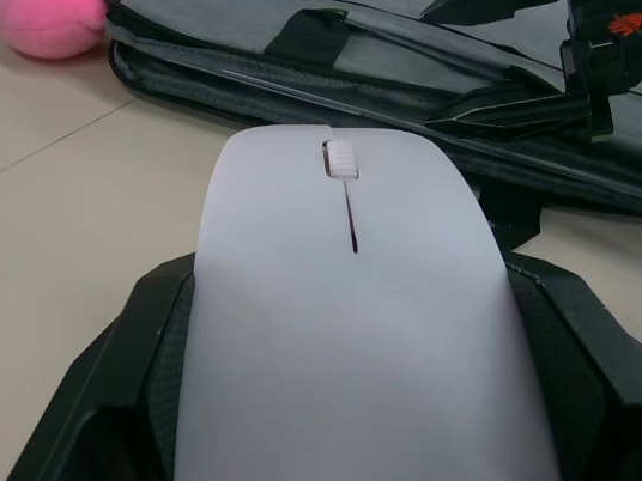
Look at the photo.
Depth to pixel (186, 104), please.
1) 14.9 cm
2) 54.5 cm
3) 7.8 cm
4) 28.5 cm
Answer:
4
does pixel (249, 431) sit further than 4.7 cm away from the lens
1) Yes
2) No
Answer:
1
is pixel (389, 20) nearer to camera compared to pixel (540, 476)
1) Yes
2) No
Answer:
2
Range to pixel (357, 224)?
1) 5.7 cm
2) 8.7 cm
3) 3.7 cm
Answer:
2
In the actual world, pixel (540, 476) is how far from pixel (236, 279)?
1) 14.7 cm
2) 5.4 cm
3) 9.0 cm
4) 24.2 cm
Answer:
2
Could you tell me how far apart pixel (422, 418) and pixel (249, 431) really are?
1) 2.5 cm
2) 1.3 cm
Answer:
1
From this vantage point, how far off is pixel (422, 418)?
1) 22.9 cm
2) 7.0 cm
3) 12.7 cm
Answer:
2
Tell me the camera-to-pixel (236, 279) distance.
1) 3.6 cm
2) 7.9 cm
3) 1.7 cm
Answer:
2
